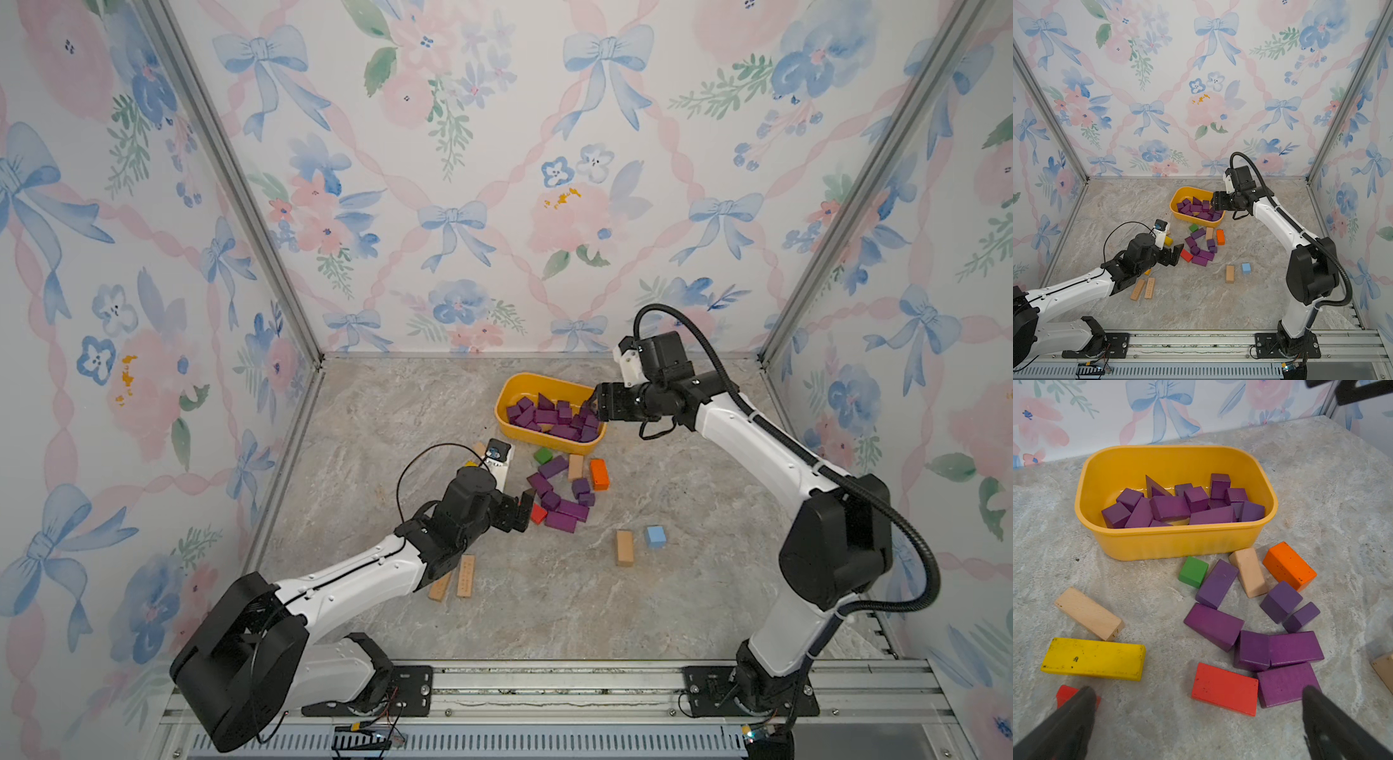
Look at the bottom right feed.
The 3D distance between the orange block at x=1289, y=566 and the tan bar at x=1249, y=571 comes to 1.9 inches.
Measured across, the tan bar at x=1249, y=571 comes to 1.3 inches.
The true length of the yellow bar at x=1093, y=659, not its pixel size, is 3.6 inches.
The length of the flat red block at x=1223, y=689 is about 2.4 inches.
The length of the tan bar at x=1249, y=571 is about 2.3 inches.
